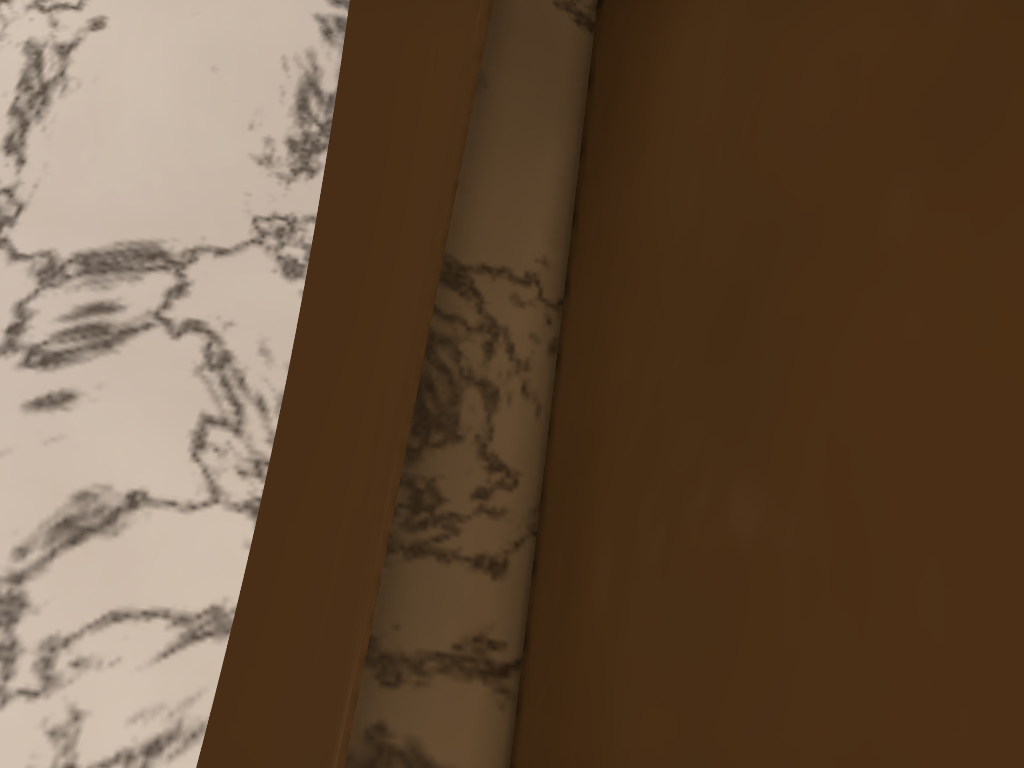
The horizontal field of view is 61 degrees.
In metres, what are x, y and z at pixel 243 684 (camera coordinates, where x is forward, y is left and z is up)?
(0.022, 0.007, -0.008)

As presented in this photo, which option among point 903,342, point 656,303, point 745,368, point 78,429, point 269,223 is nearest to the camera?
point 903,342

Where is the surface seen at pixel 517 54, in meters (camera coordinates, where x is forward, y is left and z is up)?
(1.215, -0.008, 0.457)

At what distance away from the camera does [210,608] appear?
829mm

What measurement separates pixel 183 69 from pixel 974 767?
45.01 inches

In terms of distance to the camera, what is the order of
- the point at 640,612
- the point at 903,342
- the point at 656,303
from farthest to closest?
the point at 656,303, the point at 640,612, the point at 903,342

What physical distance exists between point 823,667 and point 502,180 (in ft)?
2.967

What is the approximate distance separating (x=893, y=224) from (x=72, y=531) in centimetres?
79.4

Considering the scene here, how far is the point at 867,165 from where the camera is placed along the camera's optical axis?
0.327 meters

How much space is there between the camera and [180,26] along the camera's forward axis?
3.713 feet

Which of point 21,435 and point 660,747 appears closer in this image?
point 660,747

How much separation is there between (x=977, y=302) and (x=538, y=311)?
0.802m

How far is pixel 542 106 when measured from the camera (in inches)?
46.51

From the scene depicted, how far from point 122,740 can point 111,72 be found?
77.8cm

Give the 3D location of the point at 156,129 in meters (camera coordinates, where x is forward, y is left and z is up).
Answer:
(1.055, 0.428, 0.306)

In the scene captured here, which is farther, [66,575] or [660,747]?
[66,575]

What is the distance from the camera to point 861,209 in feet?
1.066

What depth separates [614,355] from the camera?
705 millimetres

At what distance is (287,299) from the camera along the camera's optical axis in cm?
98.6

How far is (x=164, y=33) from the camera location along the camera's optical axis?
3.681 ft

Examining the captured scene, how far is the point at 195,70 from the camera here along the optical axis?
110.5 centimetres

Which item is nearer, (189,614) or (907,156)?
(907,156)

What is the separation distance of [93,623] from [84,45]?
2.354 feet
